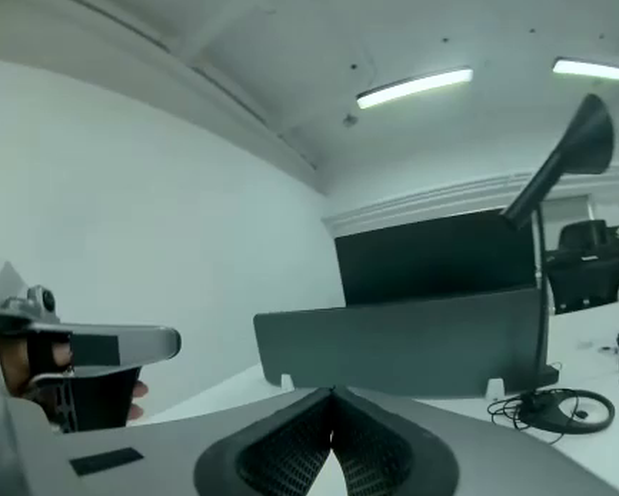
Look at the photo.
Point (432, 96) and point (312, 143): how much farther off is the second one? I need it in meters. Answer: 1.18 meters
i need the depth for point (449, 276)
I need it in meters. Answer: 0.54 meters
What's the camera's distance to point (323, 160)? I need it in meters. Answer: 3.94 meters
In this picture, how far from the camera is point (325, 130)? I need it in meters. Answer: 3.33 meters
